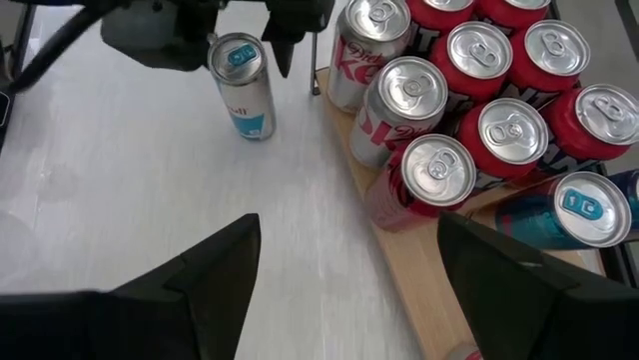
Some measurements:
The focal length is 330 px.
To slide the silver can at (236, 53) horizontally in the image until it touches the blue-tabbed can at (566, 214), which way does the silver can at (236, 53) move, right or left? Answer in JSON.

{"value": "right"}

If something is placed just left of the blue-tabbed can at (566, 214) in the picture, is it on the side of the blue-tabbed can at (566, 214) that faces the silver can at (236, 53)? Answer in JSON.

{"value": "yes"}

